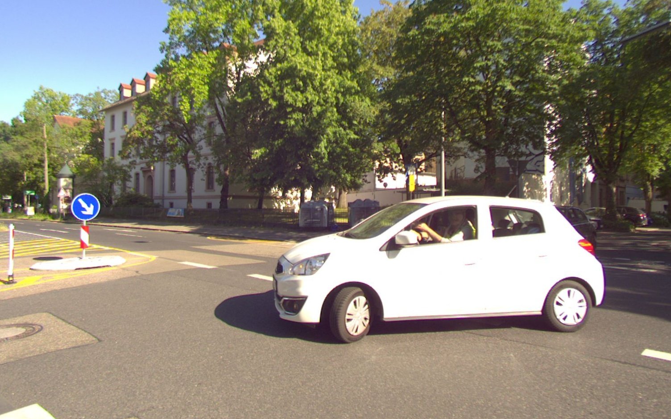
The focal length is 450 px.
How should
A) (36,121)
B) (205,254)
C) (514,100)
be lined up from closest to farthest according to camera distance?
(205,254)
(514,100)
(36,121)

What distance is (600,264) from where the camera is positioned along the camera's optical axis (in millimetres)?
5051

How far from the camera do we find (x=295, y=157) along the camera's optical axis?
995 inches

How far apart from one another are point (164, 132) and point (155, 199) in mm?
11016

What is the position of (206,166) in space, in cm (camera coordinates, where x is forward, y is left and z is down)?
(4202, 1250, -405)

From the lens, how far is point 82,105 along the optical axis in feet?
198

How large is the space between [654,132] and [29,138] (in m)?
55.1

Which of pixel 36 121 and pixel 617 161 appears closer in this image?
pixel 617 161

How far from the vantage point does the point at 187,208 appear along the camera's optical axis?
35.8 metres

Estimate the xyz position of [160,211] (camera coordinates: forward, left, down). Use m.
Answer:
(41.96, 16.90, 0.19)

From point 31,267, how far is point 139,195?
3829 centimetres

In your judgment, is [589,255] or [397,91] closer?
[589,255]

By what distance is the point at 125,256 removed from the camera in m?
10.9

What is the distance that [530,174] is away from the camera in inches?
1452

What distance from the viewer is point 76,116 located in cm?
6384

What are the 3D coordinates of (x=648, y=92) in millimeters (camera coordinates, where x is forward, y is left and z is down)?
(32599, -22056, -8104)

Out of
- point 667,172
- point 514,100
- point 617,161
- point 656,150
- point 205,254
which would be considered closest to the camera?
point 205,254

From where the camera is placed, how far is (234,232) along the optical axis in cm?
2277

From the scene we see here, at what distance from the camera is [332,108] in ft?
82.6

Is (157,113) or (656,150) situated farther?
(656,150)

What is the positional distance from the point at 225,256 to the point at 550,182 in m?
36.4

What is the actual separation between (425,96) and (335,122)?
994 cm

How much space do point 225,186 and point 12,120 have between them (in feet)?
113
